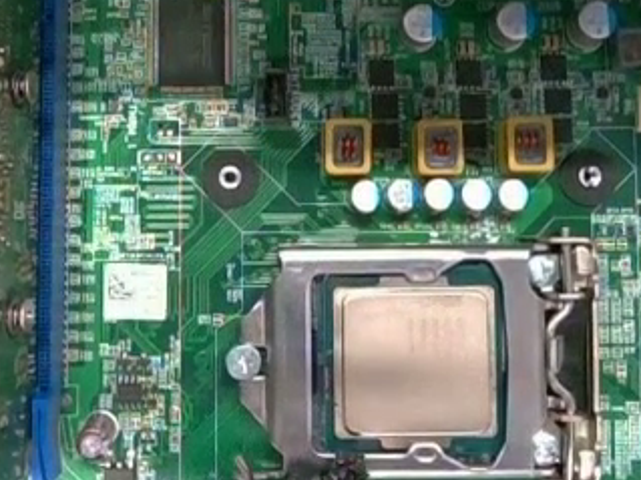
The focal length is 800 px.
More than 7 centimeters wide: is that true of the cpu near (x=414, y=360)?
nope
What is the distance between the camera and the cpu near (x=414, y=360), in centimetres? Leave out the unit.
15.9
